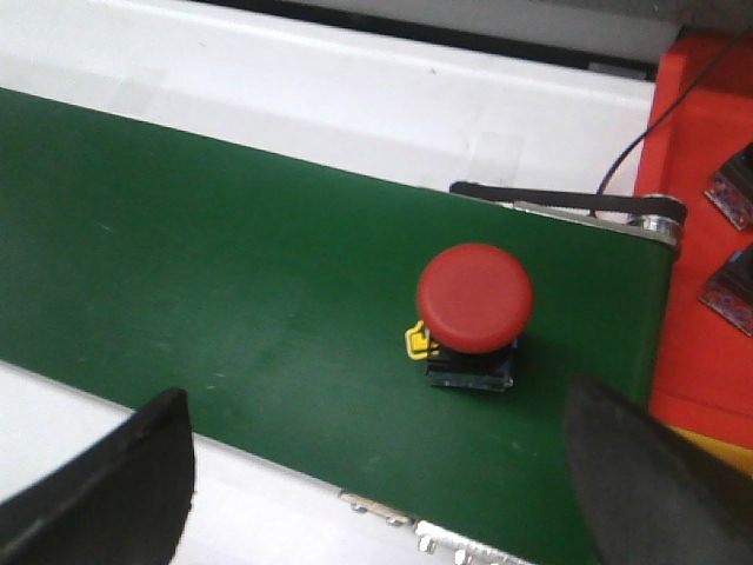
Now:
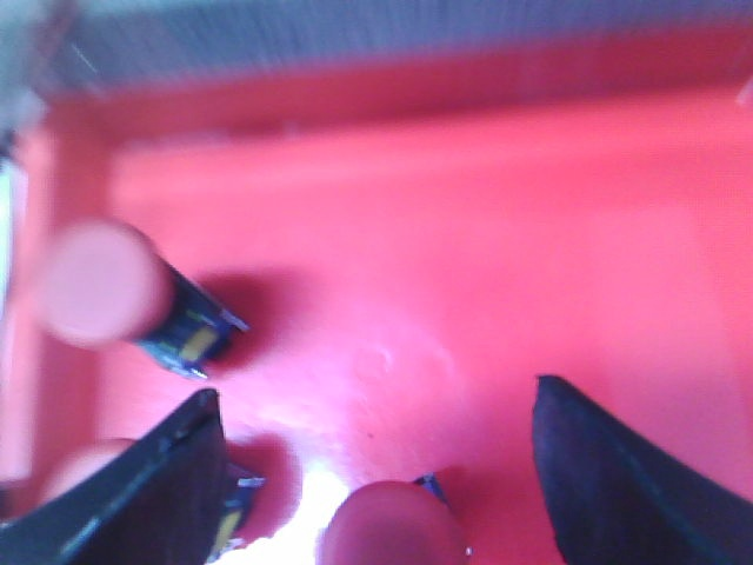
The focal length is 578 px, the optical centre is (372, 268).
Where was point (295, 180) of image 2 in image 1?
out of view
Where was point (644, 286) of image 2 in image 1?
out of view
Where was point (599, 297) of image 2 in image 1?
out of view
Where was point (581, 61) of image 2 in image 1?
out of view
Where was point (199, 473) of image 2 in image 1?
on the gripper
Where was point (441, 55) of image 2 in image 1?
out of view
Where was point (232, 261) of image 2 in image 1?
out of view
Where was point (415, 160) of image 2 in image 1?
out of view
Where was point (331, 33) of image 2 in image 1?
out of view
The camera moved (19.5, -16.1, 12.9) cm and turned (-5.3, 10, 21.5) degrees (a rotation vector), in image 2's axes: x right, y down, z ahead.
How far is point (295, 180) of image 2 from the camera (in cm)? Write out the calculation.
Match in image 1: out of view, so can't triangulate
Depth by eye ≈ 25.8 cm
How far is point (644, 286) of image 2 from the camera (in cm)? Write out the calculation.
Match in image 1: out of view, so can't triangulate
Depth by eye ≈ 23.3 cm
